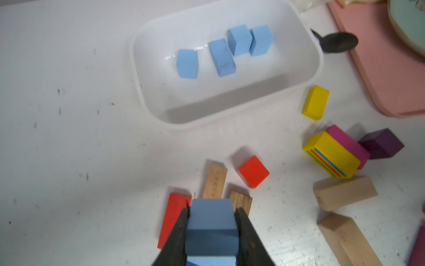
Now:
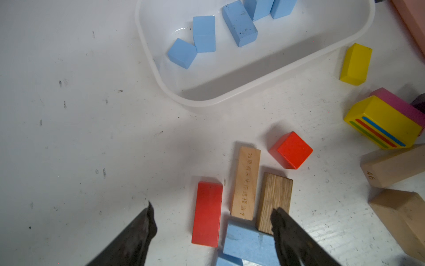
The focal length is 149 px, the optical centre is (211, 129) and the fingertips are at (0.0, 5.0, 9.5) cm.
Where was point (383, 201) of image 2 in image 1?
[327, 223]
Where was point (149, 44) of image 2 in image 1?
[139, 71]
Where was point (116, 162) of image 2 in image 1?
[99, 168]
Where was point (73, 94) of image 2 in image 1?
[68, 103]
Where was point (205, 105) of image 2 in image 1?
[180, 128]
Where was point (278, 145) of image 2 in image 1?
[241, 166]
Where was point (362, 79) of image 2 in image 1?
[319, 115]
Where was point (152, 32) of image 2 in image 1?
[142, 60]
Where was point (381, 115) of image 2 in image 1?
[329, 148]
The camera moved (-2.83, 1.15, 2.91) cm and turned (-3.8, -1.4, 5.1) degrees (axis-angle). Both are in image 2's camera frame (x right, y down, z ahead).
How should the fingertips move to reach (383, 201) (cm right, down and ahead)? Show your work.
Same point in image 1: (327, 223)
Lens distortion: small
Corrected for the turn = (327, 223) rotated by (3.8, 1.4, -5.1) degrees = (336, 201)
Parallax in x = 336 - 383 = -47 px
Pixels from centre = 336 - 211 = 125 px
Depth = (focal length · move right - pixels from centre · move ahead) / parallax = (149 · (-2.83) - 125 · 2.91) / (-47) = (-421.67 - 363.75) / (-47) = -785.42 / (-47) = 16.7 cm
Right of the camera ≈ 19.3 cm
Down from the camera ≈ 7.5 cm
Offset = (right, down, depth) - fingertips = (19.3, 7.5, 16.7) - (0.0, 5.0, 9.5) = (19.3, 2.5, 7.2) cm
Would the fingertips close on that exact spot? no
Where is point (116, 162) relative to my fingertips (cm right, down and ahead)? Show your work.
Same point in image 1: (99, 168)
Lens distortion: small
Corrected for the turn = (99, 168) rotated by (3.8, 1.4, -5.1) degrees = (110, 166)
Parallax in x = 110 - 116 = -6 px, too small to triangulate
Depth ≈ 19.9 cm
Right of the camera ≈ -12.7 cm
Down from the camera ≈ 4.0 cm
Offset = (right, down, depth) - fingertips = (-12.7, 4.0, 19.9) - (0.0, 5.0, 9.5) = (-12.7, -1.0, 10.4) cm
Would the fingertips close on that exact spot? no
